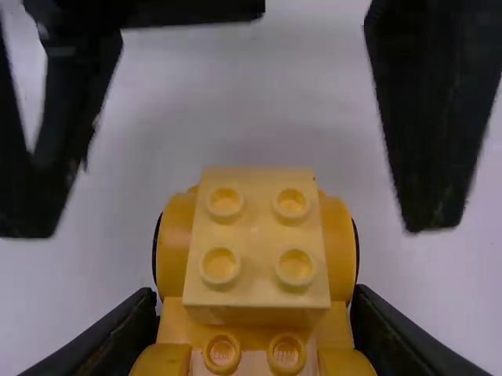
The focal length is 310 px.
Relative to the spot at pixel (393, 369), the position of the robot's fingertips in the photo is higher.
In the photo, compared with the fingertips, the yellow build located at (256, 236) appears higher.
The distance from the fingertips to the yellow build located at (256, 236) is 28 mm.
